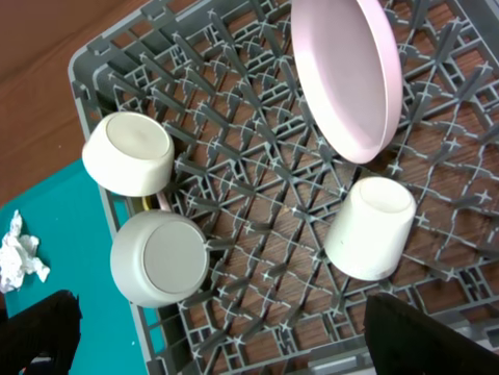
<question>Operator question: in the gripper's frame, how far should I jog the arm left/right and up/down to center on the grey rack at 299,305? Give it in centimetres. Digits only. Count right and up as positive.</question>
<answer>[9.1, -22.2]</answer>
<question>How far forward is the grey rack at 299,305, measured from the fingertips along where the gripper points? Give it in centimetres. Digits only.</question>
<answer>23.3</answer>
